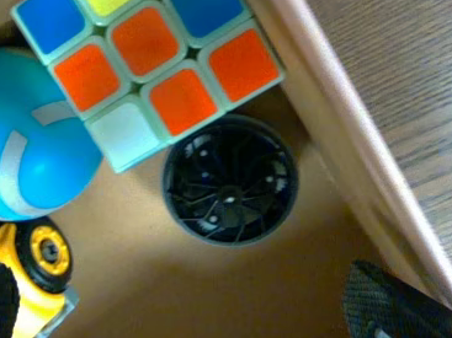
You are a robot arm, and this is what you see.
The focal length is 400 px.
1. Along the gripper's pointing direction, would the black disc at (229, 172) lie beyond a 4.3 centimetres advance? Yes or no?
yes
2. How far sideways must you move the gripper to be aligned with the black disc at (229, 172)?
1.7 centimetres to the right.
